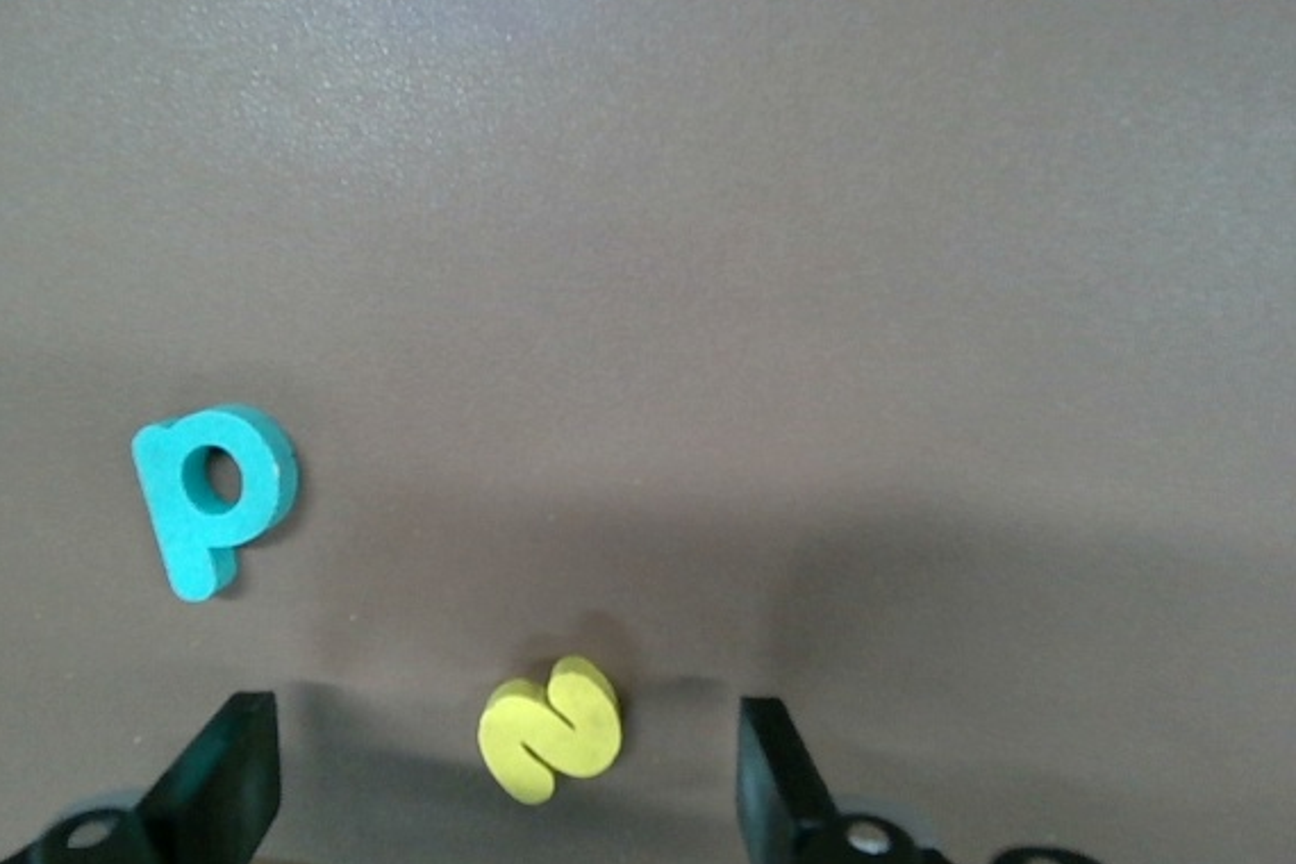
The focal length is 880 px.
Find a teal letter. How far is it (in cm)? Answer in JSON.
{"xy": [201, 528], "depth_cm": 15.1}
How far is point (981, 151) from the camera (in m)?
0.146
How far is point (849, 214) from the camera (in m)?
0.148
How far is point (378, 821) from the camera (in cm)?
16.4
